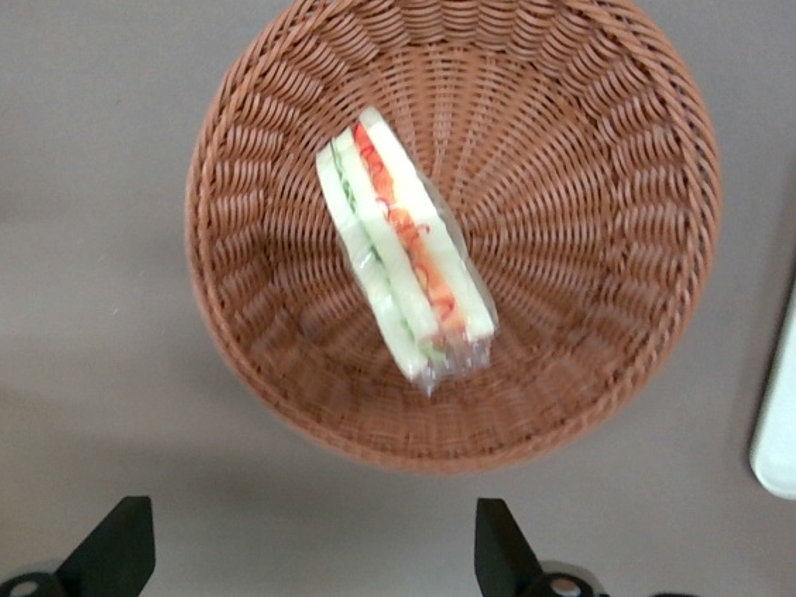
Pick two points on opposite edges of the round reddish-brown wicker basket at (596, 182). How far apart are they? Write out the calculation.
Real size ≈ 28.8 cm
Edge pixels: (185, 227), (716, 227)
Apparent size = 716 - 185 = 531 px
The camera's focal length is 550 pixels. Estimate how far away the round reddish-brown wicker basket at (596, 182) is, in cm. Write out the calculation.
Distance from the camera = focal length · real size / apparent size = 550 · 28.8 / 531 = 29.8 cm
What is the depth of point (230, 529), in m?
0.45
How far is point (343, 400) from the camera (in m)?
0.37
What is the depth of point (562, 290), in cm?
35.1
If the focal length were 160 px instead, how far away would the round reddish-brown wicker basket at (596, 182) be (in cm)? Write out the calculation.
Distance from the camera = focal length · real size / apparent size = 160 · 28.8 / 531 = 8.7 cm
